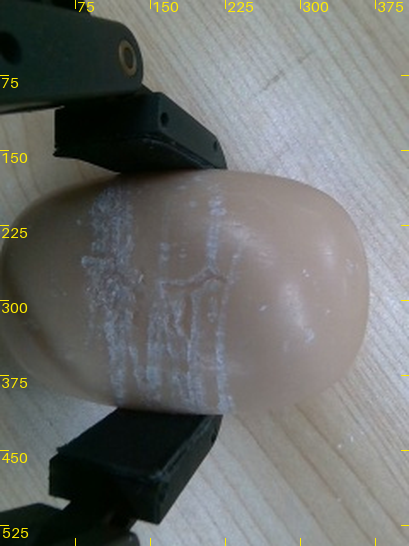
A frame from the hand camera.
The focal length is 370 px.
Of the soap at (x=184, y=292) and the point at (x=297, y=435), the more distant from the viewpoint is the point at (x=297, y=435).
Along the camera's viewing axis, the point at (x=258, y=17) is 9.8 centimeters out.
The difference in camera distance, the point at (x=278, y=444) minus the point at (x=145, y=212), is 2.4 centimeters.
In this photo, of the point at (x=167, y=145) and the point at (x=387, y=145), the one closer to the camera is the point at (x=167, y=145).
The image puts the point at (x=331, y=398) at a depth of 10.0 centimeters.
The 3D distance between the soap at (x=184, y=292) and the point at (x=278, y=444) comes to 5.6 centimeters.
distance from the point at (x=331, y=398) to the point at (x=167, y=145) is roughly 7.7 centimeters
